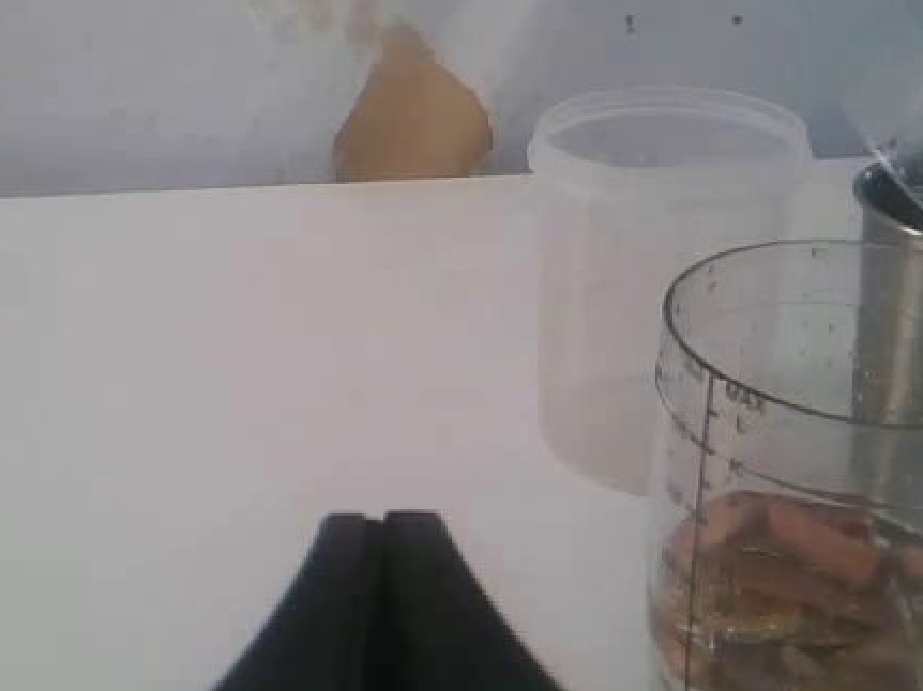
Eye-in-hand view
Q1. Measure how far the measuring cup at x=825, y=615 is from the gripper's fingertips.
A1. 0.172 metres

